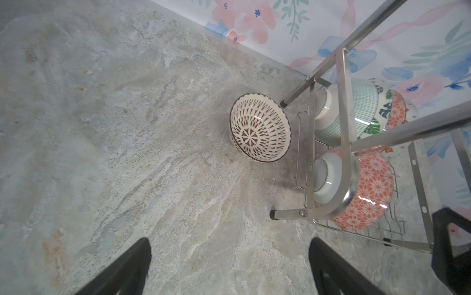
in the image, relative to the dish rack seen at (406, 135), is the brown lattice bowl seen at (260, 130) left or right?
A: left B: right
A
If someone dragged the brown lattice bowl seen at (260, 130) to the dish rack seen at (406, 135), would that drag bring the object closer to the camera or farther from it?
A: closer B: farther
A
